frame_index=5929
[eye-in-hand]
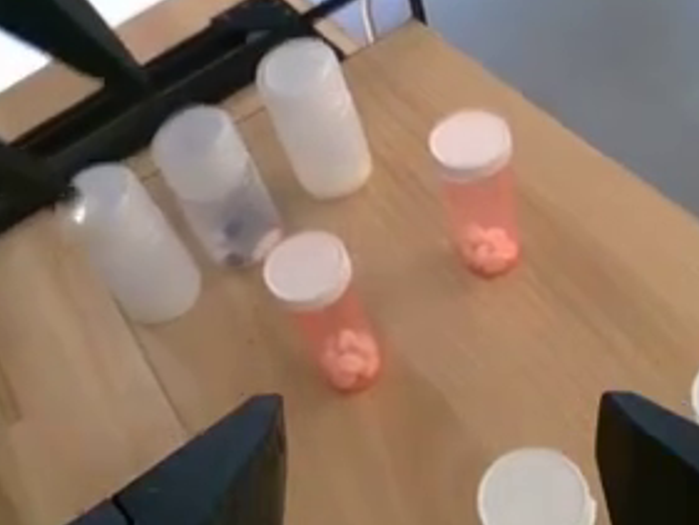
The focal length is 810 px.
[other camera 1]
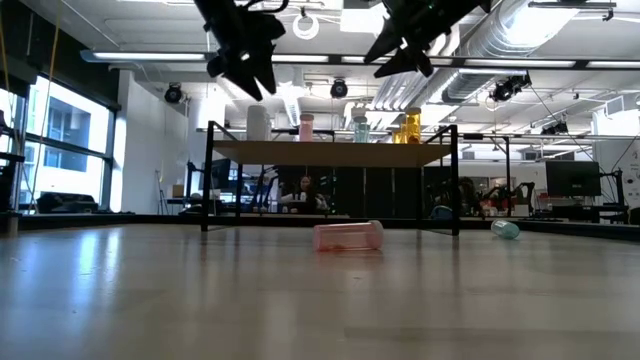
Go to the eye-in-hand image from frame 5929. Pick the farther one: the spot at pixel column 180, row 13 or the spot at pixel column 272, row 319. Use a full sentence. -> As for the spot at pixel column 180, row 13 and the spot at pixel column 272, row 319, the farther away is the spot at pixel column 180, row 13.
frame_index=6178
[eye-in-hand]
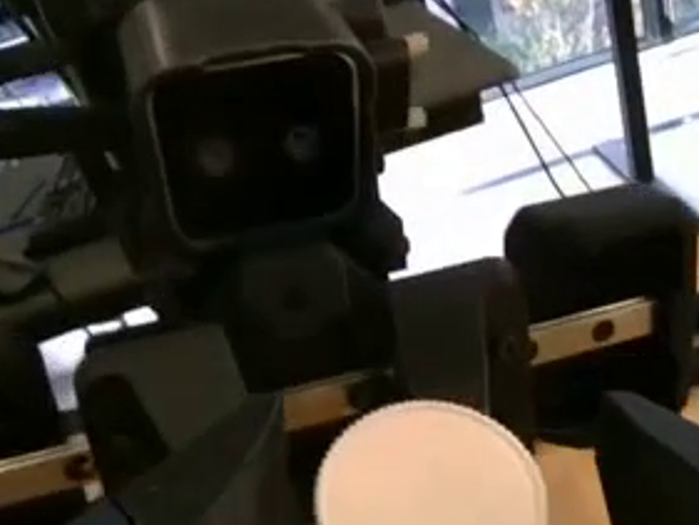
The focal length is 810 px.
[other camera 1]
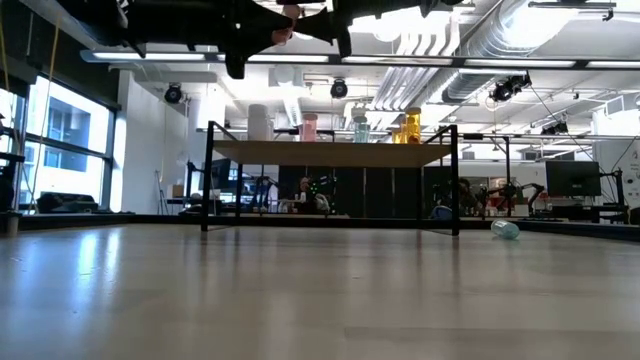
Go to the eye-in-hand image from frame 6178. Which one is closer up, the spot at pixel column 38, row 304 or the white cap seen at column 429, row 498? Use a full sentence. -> Between the white cap seen at column 429, row 498 and the spot at pixel column 38, row 304, the nearer to the camera turns out to be the white cap seen at column 429, row 498.
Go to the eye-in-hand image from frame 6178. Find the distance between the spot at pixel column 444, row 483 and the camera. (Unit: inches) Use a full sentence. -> Measured from the camera, the spot at pixel column 444, row 483 is 3.5 inches away.
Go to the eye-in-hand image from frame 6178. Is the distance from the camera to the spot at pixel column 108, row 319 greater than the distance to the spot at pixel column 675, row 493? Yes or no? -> yes
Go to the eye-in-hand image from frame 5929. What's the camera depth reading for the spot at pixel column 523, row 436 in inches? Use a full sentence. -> Looking through the camera, the spot at pixel column 523, row 436 is about 10.3 inches away.
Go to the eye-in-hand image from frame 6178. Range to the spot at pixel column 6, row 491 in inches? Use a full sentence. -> The range from the camera to the spot at pixel column 6, row 491 is 6.1 inches.
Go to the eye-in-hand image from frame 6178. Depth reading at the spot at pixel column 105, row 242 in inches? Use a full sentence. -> The z-distance from the camera to the spot at pixel column 105, row 242 is 37.6 inches.
